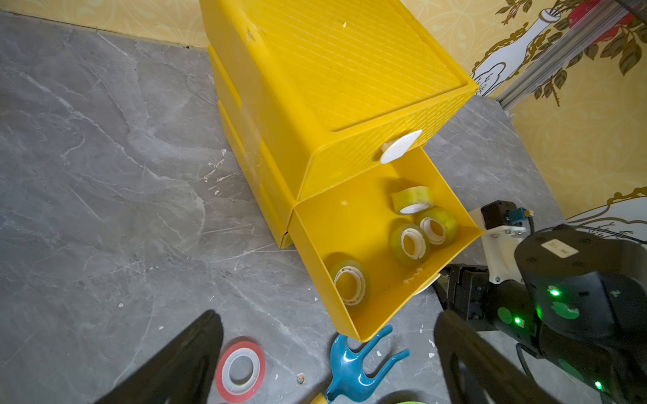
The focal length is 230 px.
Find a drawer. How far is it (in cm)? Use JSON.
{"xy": [342, 225], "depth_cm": 27.9}
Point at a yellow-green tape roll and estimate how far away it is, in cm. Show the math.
Pixel: (412, 199)
Opposite edges: (394, 206), (431, 194)
Size in the image = √((431 - 394)² + (206 - 194)²) = 39 px
Actual size ≈ 4.7 cm
Depth = focal length · actual size / size in the image = 230 · 4.7 / 39 = 27.7 cm
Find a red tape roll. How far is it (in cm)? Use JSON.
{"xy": [237, 351], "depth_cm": 25.9}
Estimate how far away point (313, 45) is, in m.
0.174
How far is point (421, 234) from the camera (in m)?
0.288
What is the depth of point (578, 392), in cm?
35.3
